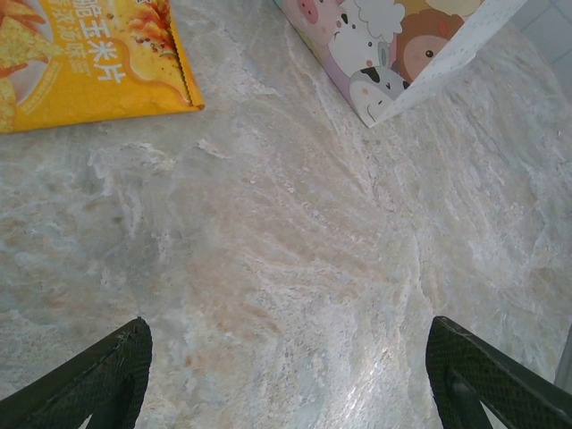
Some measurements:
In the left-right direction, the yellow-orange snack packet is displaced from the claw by 0.13m to the left.
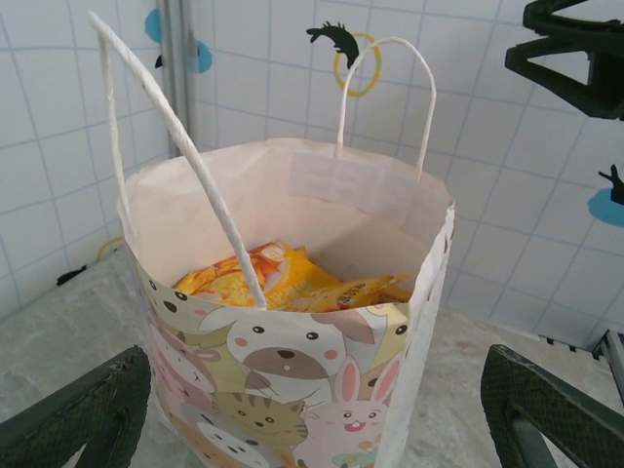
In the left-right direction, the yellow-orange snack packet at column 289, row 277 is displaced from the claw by 0.02m to the left.
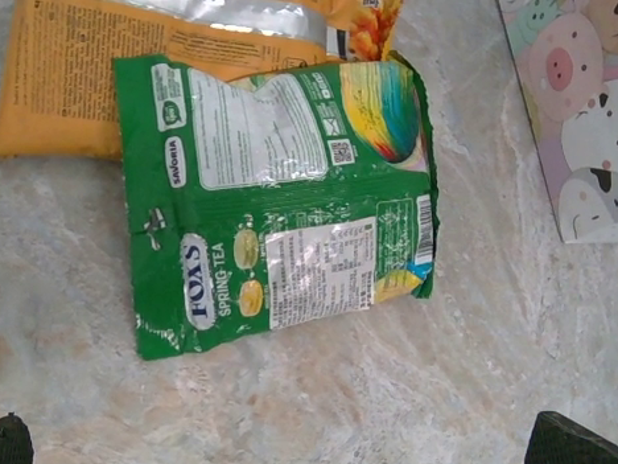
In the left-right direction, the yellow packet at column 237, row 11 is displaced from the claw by 0.02m to the left.
